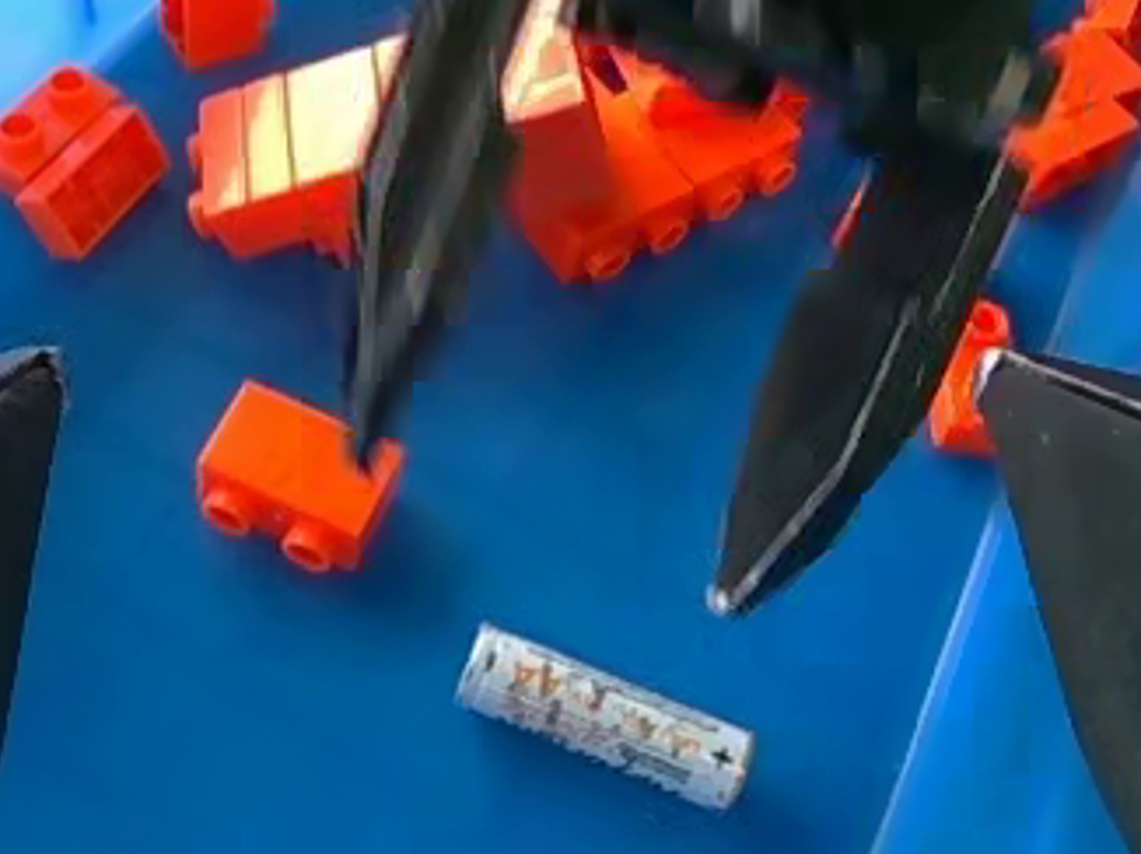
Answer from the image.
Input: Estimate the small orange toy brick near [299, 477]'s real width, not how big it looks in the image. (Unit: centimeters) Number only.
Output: 2.9
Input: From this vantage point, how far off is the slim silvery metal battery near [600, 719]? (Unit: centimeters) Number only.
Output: 19.8
